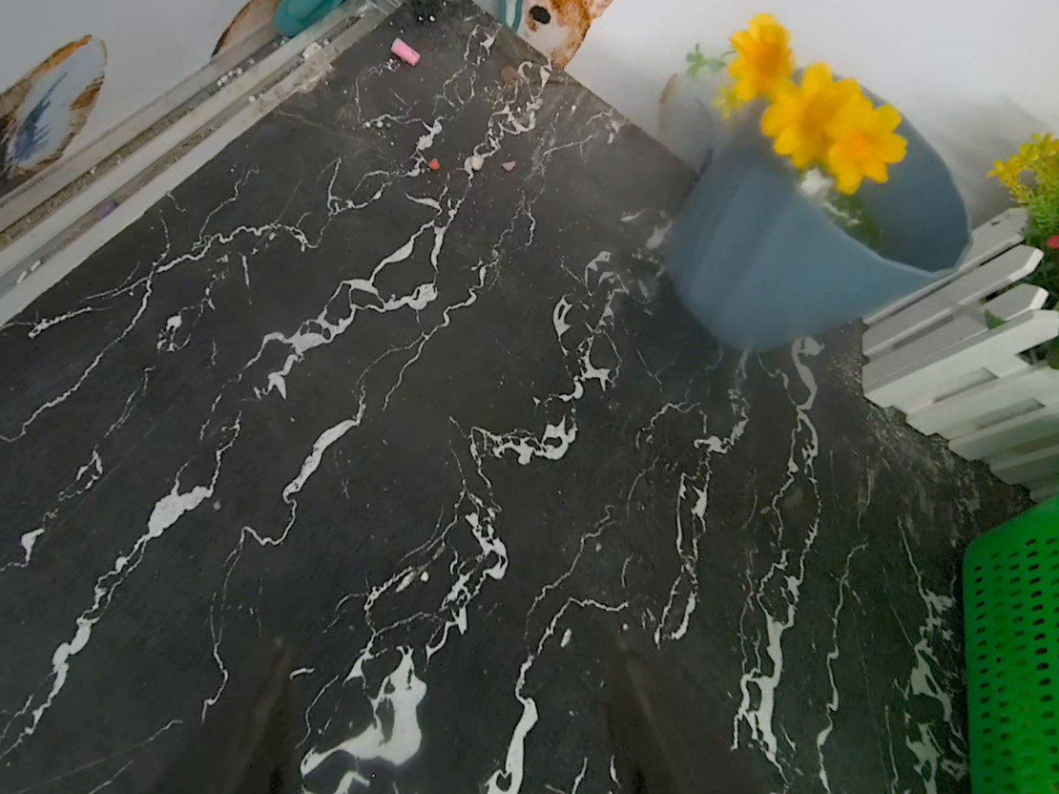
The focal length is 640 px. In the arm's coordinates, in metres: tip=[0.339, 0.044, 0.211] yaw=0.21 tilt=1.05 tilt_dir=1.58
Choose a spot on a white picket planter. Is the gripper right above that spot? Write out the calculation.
White picket planter: at (949, 368)
Going straight down, the gripper lands at: (296, 713)
Gap right in the image ≈ 0.371 m
Gap up in the image ≈ 0.177 m
Image right, in the arm's axes = (cos(yaw), sin(yaw)) = (cos(0.21), sin(0.21)) = (0.978, 0.208)
Image up, in the arm's axes = (-sin(yaw), cos(yaw)) = (-0.208, 0.978)
Move = gap right × image right + gap up × image up = 0.371 × (0.978, 0.208) + 0.177 × (-0.208, 0.978) = (0.326, 0.250) m
Goal = tip + move = (0.339, 0.044) + (0.326, 0.250) = (0.665, 0.294) m
Distance to move = √(0.326² + 0.250²) = 0.411 m
Lined up (within 0.02 m)? 0.411 ≥ 0.02, so no
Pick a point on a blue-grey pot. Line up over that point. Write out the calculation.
Blue-grey pot: at (771, 273)
Going straight down, the gripper lands at: (296, 713)
Gap right in the image ≈ 0.223 m
Gap up in the image ≈ 0.199 m
Image right, in the arm's axes = (cos(yaw), sin(yaw)) = (cos(0.21), sin(0.21)) = (0.978, 0.208)
Image up, in the arm's axes = (-sin(yaw), cos(yaw)) = (-0.208, 0.978)
Move = gap right × image right + gap up × image up = 0.223 × (0.978, 0.208) + 0.199 × (-0.208, 0.978) = (0.177, 0.241) m
Goal = tip + move = (0.339, 0.044) + (0.177, 0.241) = (0.516, 0.285) m
Distance to move = √(0.177² + 0.241²) = 0.299 m
Already lined up (within 0.02 m)? 0.299 ≥ 0.02, so no
